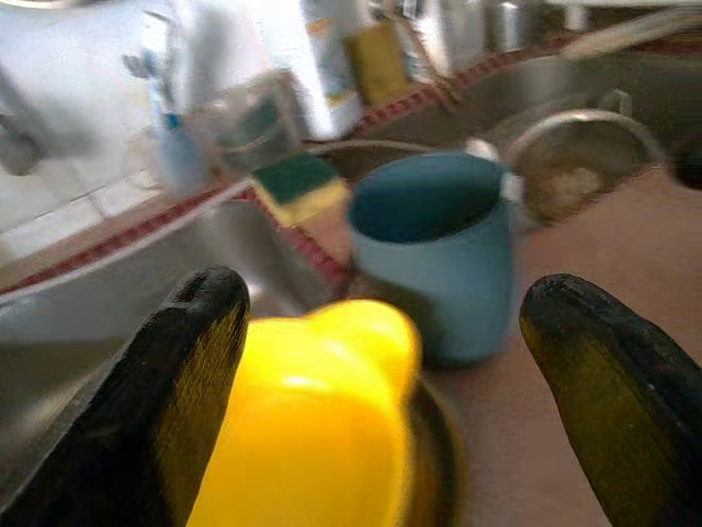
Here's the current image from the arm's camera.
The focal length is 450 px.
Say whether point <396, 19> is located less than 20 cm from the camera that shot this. No
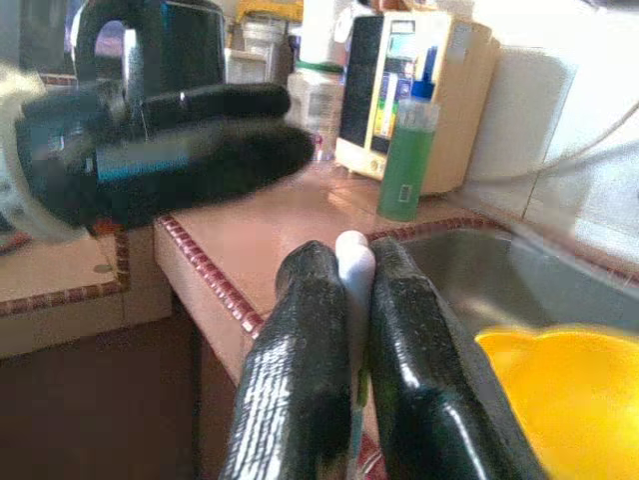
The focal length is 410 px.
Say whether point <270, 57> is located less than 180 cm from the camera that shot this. Yes
